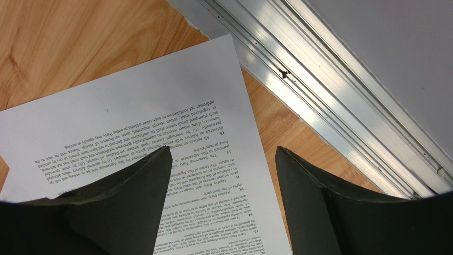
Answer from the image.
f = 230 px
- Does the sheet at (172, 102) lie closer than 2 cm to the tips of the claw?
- no
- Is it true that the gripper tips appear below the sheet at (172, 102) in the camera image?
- yes
